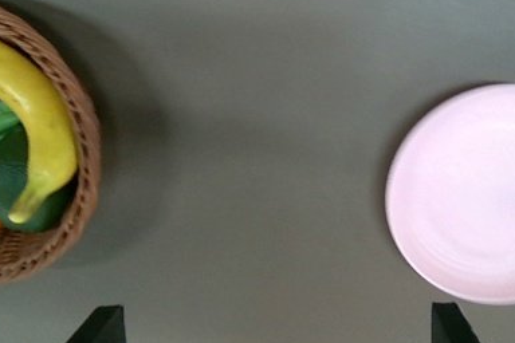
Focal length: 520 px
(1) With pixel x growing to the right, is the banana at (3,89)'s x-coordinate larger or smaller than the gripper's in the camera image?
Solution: smaller
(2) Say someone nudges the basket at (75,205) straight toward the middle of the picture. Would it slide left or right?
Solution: right
